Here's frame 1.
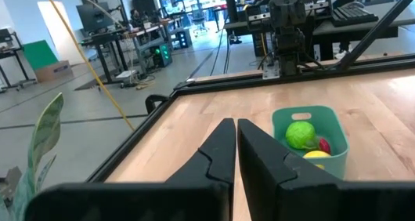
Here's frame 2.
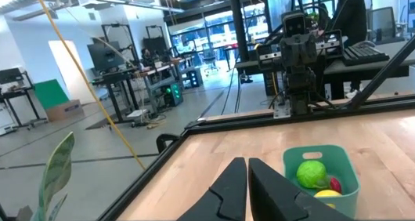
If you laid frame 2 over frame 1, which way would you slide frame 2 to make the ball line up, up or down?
Up
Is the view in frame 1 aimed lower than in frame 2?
Yes
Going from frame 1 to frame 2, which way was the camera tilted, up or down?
Up
